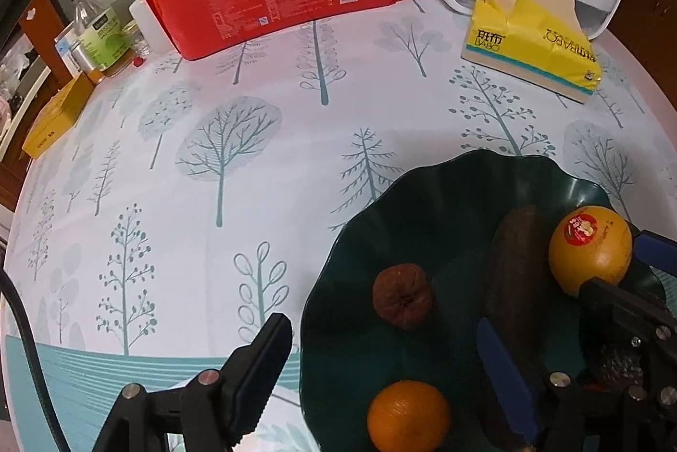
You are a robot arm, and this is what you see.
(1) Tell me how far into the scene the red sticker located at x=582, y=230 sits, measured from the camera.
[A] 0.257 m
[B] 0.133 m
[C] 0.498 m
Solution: [B]
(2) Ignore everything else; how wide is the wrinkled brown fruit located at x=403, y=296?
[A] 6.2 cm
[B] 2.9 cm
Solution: [B]
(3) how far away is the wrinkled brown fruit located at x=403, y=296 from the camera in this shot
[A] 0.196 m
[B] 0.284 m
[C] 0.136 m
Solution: [C]
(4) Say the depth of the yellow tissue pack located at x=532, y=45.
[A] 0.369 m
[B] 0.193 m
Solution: [B]
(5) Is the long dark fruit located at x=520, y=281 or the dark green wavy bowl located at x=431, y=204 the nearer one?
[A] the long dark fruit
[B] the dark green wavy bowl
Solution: [A]
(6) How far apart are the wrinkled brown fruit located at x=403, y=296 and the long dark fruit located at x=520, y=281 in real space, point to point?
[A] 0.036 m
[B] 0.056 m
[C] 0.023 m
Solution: [B]
